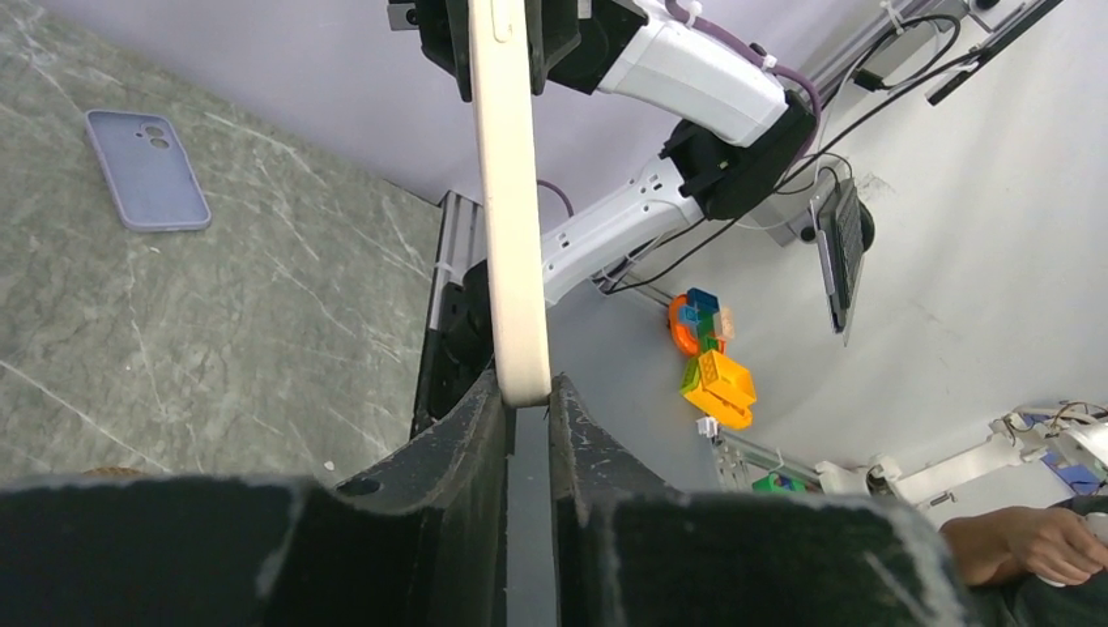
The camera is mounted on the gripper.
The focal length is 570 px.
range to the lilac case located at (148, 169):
57.2 centimetres
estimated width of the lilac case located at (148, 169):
8.9 centimetres
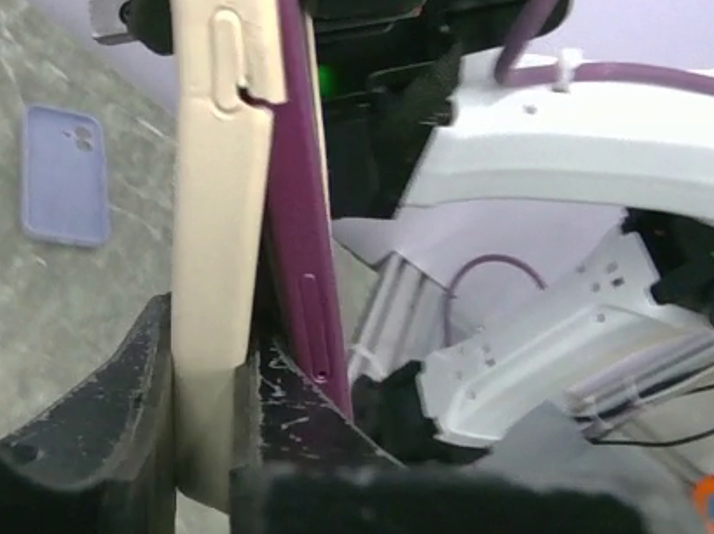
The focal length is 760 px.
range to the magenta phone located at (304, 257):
11.7 centimetres
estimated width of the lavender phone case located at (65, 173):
8.0 centimetres
